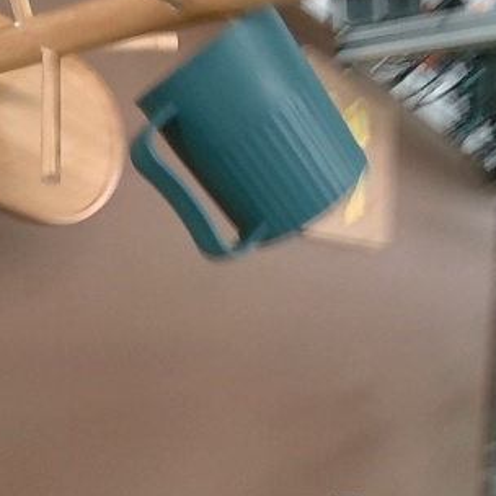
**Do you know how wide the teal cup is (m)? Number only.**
0.089

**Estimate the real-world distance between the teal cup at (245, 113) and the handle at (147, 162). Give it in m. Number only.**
0.049

